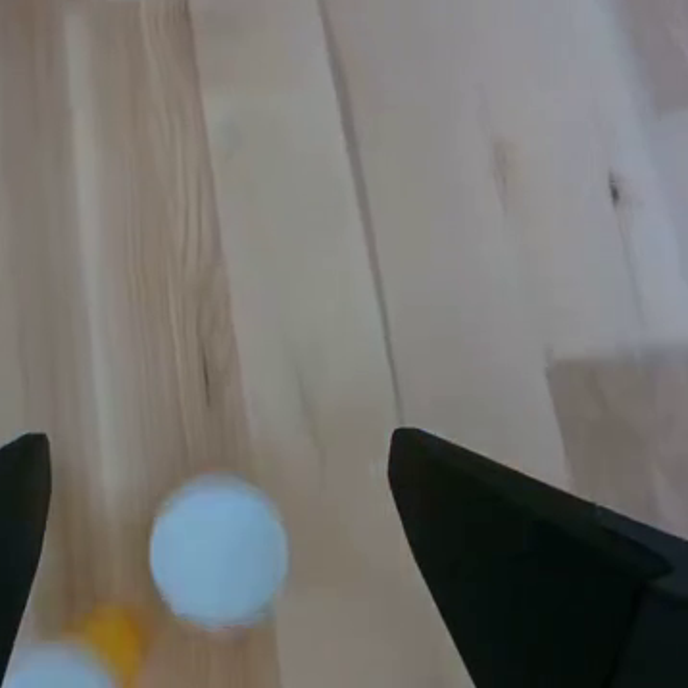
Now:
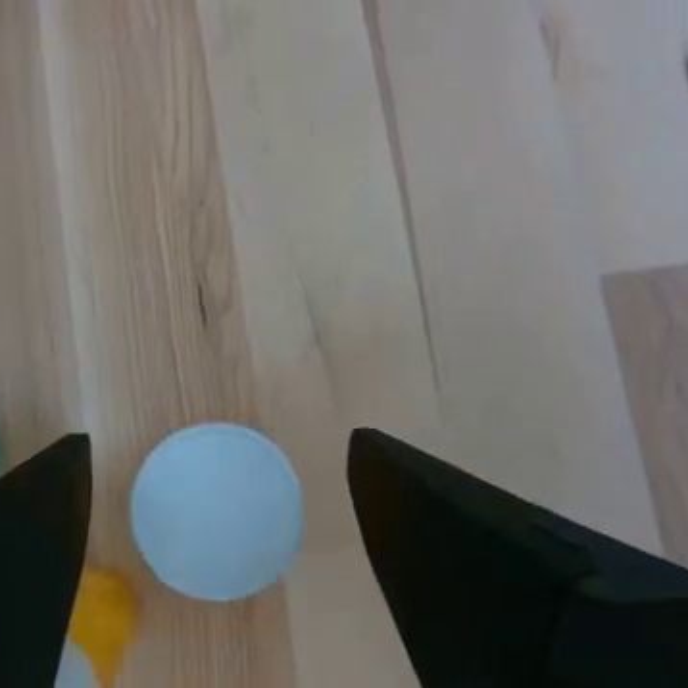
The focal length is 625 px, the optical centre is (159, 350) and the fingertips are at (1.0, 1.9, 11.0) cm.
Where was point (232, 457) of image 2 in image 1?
[232, 506]
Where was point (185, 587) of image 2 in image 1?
[193, 609]
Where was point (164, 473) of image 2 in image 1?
[175, 519]
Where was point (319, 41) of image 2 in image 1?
[307, 154]
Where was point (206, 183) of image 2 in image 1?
[212, 274]
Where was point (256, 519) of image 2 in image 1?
[250, 554]
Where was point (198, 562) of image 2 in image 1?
[204, 586]
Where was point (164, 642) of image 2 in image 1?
[169, 671]
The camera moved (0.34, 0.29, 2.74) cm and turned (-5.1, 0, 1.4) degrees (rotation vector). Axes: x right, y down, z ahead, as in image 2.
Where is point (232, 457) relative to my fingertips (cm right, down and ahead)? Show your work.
Match in image 1: (232, 506)
Lens distortion: small, but the shift is too small to rely on once the turn is undone
Estimated depth ≈ 9.4 cm
Right of the camera = (x − centre x) × depth ÷ focal length = (232 − 159) × 9.4 ÷ 625 = 1.1 cm
Down from the camera = (y − centre y) × depth ÷ focal length = (457 − 350) × 9.4 ÷ 625 = 1.6 cm
From the fingertips = (right, down, depth) − fingertips = (1.1, 1.6, 9.4) − (1.0, 1.9, 11.0) = (0.1, -0.3, -1.6) cm
Is that point where the fingertips would close? yes
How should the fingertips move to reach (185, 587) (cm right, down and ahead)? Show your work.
Match in image 1: (193, 609)
Lens distortion: small
Without the rotation = (193, 609) rotated by (5.1, 0, -1.4) degrees = (197, 545)
Shift in y = 545 − 587 = -42 px
Pixels from centre = 545 − 350 = 195 px
Depth = (focal length × move down − pixels from centre × move ahead) ÷ shift = (625 × 0.29 − 195 × 2.74) ÷ (-42) = (181.25 − 534.3) ÷ (-42) = -353.05 ÷ (-42) = 8.4 cm
Right of the camera = (x − centre x) × depth ÷ focal length = (185 − 159) × 8.4 ÷ 625 = 0.3 cm
Down from the camera = (y − centre y) × depth ÷ focal length = (587 − 350) × 8.4 ÷ 625 = 3.2 cm
From the fingertips = (right, down, depth) − fingertips = (0.3, 3.2, 8.4) − (1.0, 1.9, 11.0) = (-0.7, 1.3, -2.6) cm
Is that point where the fingertips would close? maybe
